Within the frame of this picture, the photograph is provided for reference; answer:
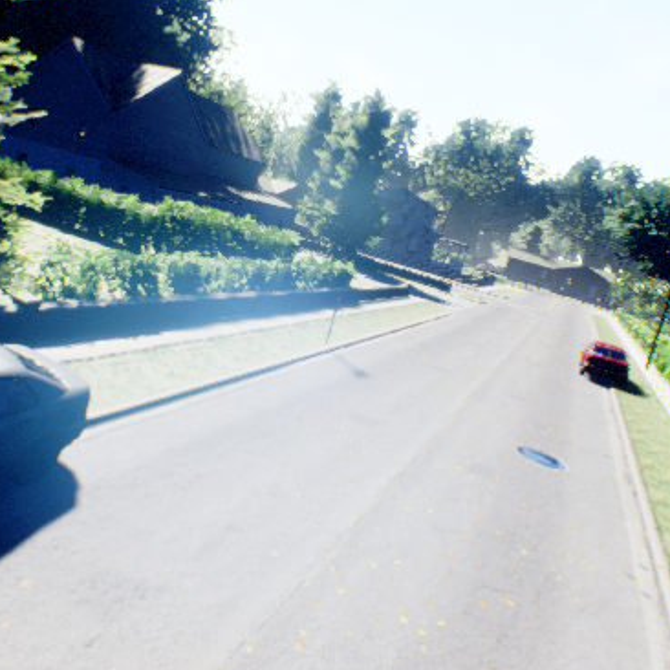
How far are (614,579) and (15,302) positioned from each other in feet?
39.4

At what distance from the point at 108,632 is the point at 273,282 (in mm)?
18088

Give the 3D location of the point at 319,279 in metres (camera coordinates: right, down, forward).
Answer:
(-0.79, -2.74, 27.22)

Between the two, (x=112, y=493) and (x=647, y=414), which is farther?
(x=647, y=414)

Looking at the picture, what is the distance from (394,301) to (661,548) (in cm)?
2467

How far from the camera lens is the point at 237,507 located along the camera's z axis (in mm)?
8686

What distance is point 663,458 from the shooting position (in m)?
17.7

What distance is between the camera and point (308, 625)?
6.91 m

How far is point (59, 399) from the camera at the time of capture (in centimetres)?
770

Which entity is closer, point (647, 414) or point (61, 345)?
point (61, 345)

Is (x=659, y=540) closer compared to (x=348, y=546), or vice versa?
(x=348, y=546)

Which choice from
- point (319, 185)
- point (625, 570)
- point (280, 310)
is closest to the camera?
point (625, 570)

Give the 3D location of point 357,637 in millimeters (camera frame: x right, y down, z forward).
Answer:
(219, 3224, 6971)

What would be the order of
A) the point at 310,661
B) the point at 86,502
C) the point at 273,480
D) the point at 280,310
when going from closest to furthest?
the point at 310,661, the point at 86,502, the point at 273,480, the point at 280,310

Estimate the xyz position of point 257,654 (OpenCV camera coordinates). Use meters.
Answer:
(-0.79, 3.08, 6.28)

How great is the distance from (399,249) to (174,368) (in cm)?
6477

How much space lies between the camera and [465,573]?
8.88m

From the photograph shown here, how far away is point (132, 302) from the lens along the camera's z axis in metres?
14.8

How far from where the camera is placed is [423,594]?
8.12 meters

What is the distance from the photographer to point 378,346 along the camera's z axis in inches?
865

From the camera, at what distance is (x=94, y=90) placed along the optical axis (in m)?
37.0

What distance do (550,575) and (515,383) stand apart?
1344 cm

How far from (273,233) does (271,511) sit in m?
18.0
